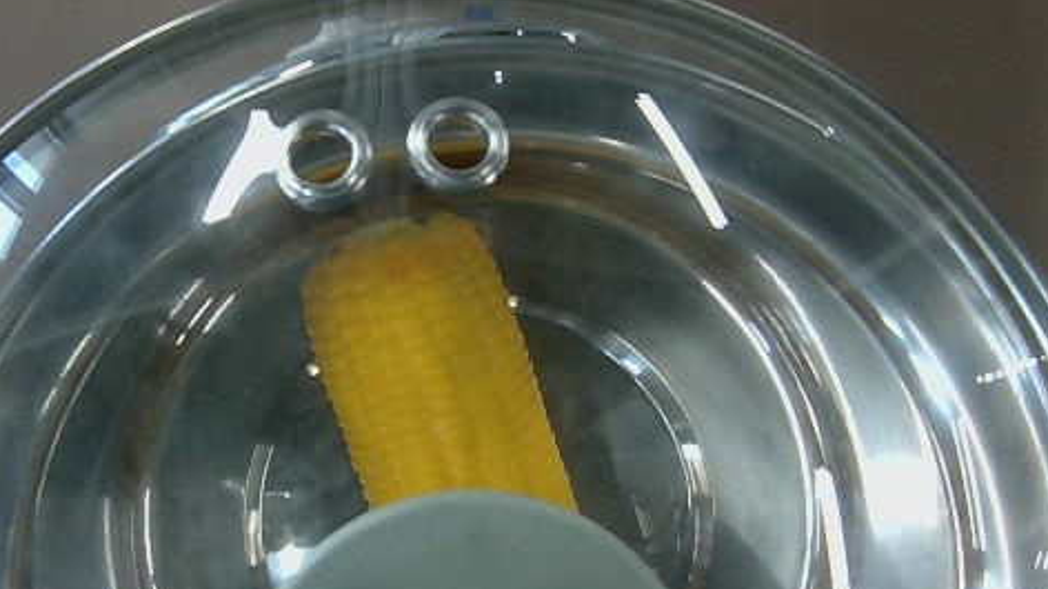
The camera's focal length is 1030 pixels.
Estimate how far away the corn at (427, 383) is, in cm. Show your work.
Actual size ≈ 4.9 cm
Opposite edges: (337, 413), (529, 350)
Apparent size = sqrt((529 - 337)^2 + (413 - 350)^2) = 202 px
Depth = focal length * actual size / apparent size = 1030 * 4.9 / 202 = 25.0 cm
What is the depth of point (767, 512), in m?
0.27
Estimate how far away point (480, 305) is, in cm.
24.4
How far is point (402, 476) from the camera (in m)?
0.24
